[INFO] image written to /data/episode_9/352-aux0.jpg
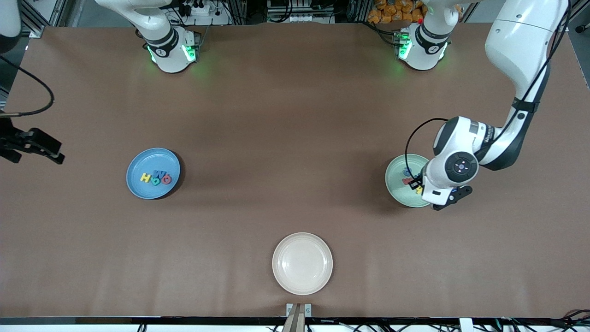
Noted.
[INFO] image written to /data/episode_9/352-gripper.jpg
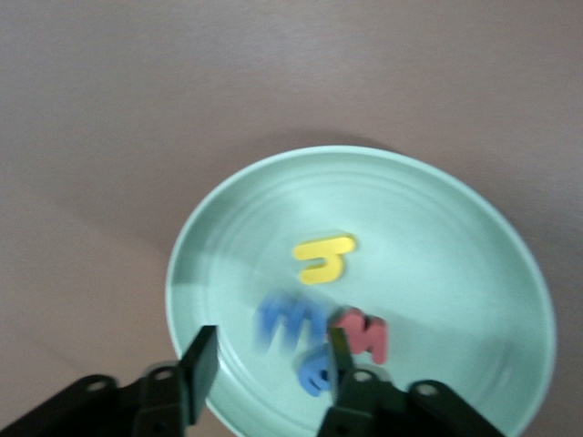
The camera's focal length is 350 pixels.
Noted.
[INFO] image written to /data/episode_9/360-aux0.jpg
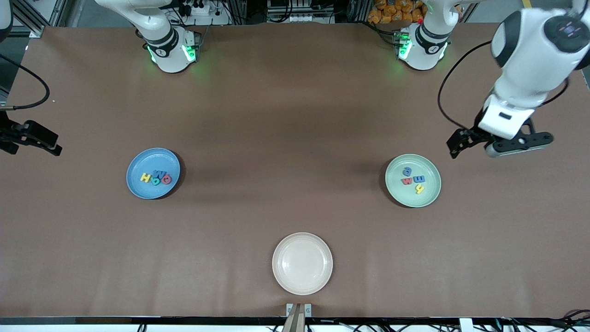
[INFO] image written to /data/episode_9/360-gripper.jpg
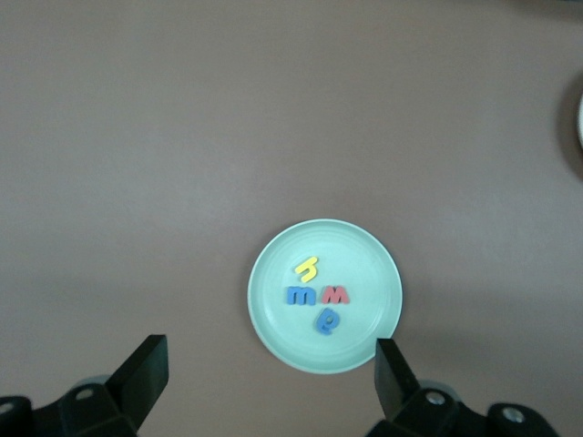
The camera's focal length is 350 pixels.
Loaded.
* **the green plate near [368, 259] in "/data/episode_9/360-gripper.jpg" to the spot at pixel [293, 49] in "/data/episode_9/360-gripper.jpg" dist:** 0.32 m
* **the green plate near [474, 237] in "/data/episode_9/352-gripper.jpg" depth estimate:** 0.17 m
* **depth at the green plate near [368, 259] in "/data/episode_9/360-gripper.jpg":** 0.48 m
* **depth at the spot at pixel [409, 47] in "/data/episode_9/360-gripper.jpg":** 0.50 m
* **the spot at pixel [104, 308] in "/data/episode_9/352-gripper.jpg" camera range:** 0.26 m
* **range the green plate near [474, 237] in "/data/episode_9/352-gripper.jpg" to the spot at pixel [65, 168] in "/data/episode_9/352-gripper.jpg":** 0.26 m
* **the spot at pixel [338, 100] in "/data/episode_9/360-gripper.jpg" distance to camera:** 0.50 m
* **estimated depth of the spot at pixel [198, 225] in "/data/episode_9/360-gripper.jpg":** 0.50 m
